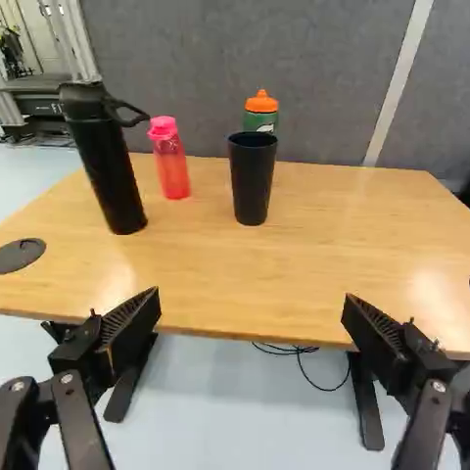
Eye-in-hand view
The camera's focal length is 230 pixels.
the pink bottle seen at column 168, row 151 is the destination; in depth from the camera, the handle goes farther
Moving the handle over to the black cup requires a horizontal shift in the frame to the right.
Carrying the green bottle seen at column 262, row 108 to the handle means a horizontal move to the left in the frame.
